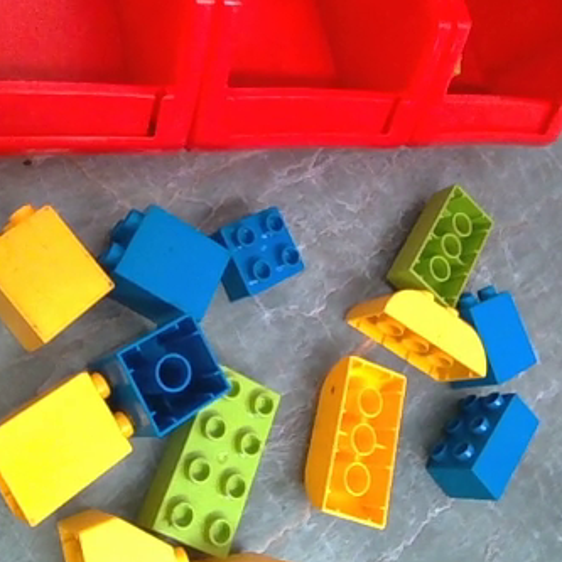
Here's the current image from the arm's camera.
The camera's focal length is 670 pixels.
If a robot told to pick up whichever of the blue brick at pixel column 164, row 377 or the blue block at pixel column 471, row 464 is on the right grabbed the wrong one, which did it grab?
the blue brick
Scanning the photo from right to left, which object comes up first: the blue block at pixel column 471, row 464 or the green brick at pixel column 206, row 473?
the blue block
Suppose the wrist-camera picture is spun 180 degrees. Of the blue block at pixel column 471, row 464 or the blue brick at pixel column 164, row 377, which ends up closer to the image's top?
the blue block
